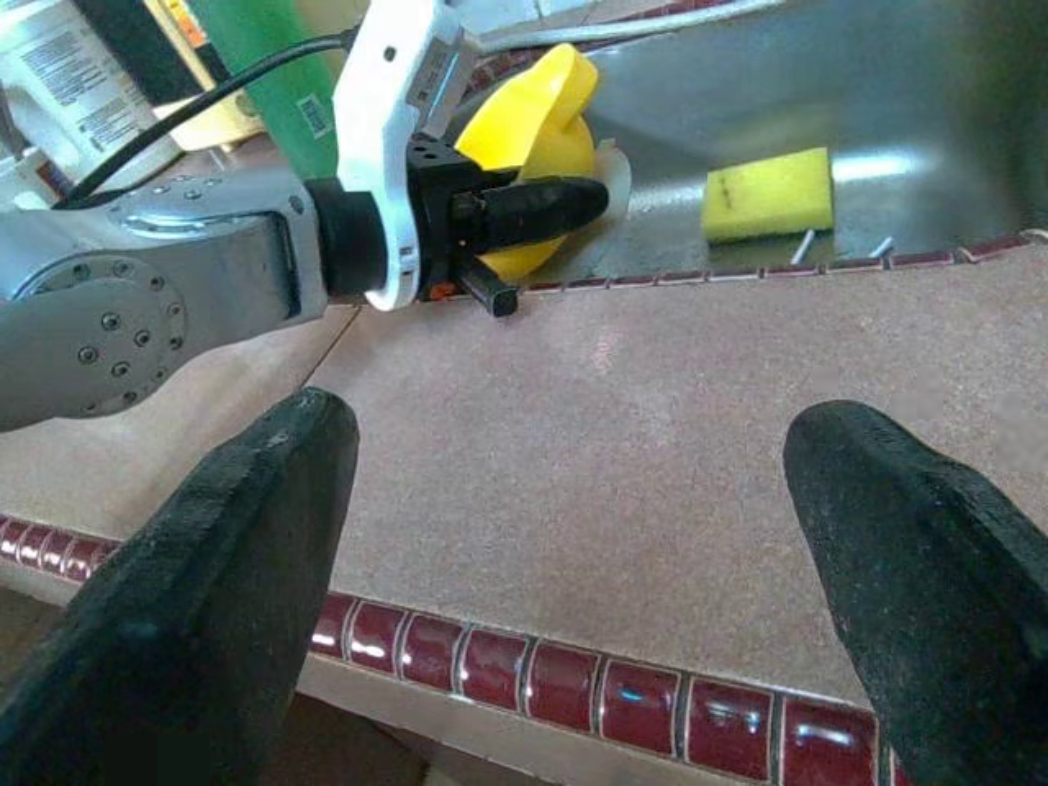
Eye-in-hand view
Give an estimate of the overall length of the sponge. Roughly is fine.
~0.09 meters
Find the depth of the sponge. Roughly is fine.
~0.49 meters
